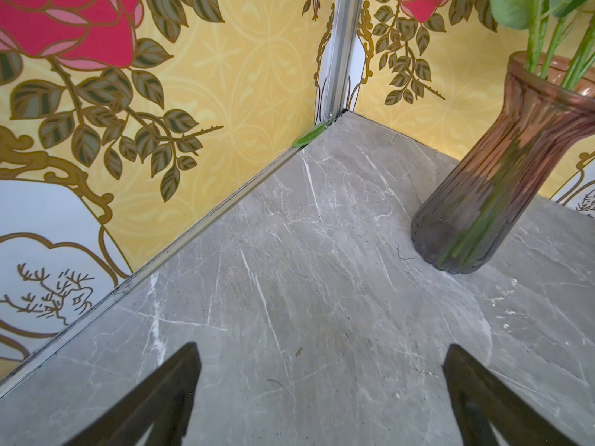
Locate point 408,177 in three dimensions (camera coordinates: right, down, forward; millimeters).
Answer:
(198, -75, 425)

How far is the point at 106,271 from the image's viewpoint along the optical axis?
30.9 centimetres

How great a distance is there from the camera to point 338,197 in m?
0.39

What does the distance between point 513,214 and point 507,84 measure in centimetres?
11.8

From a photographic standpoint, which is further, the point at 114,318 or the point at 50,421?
the point at 114,318

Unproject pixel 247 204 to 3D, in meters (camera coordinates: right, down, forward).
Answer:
(-0.070, -0.026, 0.364)

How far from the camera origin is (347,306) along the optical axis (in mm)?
280

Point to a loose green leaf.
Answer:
[310,135]

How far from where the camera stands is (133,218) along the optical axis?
305 mm

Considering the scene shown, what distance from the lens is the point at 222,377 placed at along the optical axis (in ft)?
0.78

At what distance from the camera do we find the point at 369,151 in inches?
18.30

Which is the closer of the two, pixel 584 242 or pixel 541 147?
pixel 541 147

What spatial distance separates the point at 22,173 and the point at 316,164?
337 millimetres

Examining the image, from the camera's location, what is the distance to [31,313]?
264 millimetres

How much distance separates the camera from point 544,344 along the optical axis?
26.0 cm

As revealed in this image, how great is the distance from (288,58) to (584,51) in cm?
34.9

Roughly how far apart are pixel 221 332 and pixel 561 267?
1.503ft

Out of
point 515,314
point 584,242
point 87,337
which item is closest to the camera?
point 87,337
